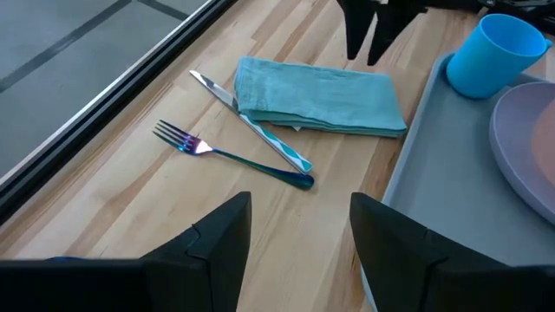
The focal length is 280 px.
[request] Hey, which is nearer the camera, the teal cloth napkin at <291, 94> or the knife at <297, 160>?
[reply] Pretty sure it's the knife.
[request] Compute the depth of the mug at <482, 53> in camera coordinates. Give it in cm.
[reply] It's roughly 37.9 cm from the lens.
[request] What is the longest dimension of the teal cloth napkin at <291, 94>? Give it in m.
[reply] close to 0.238 m
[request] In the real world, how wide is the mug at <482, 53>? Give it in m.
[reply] Looks like 0.084 m.
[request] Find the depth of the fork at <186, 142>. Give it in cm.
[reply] It's about 35.5 cm away.
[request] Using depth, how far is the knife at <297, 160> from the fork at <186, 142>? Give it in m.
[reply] The distance is about 0.143 m.
